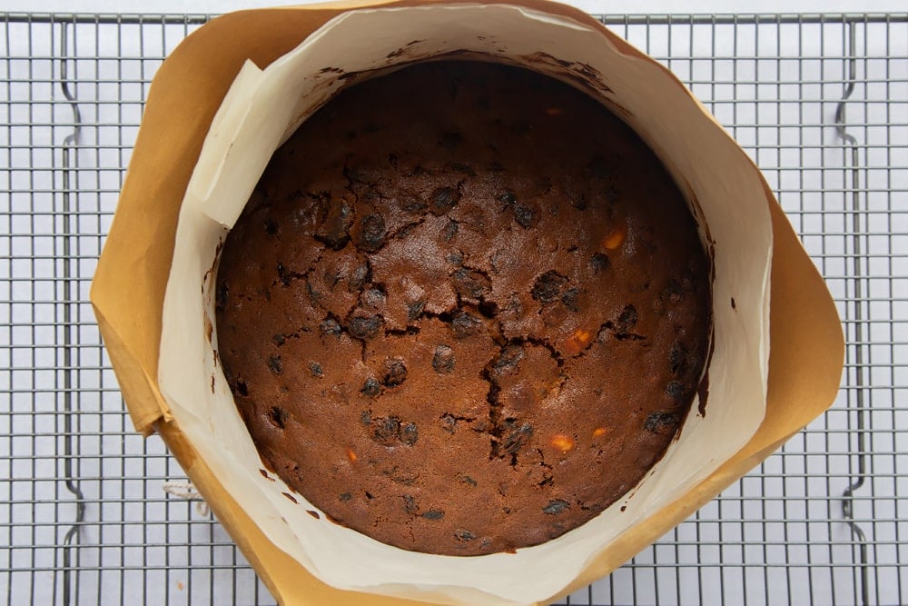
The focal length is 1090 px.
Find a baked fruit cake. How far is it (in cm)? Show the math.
Pixel: (463, 308)
Opposite edges: (263, 471), (652, 155)
Span in pixels = sqrt((652 - 263)^2 + (471 - 155)^2) = 501 px
Actual span: about 20.0 cm
Distance = focal length * actual span / span in pixels = 1090 * 20.0 / 501 = 43.5 cm
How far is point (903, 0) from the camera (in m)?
0.523
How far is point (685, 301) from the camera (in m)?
0.435
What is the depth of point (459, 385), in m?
0.438
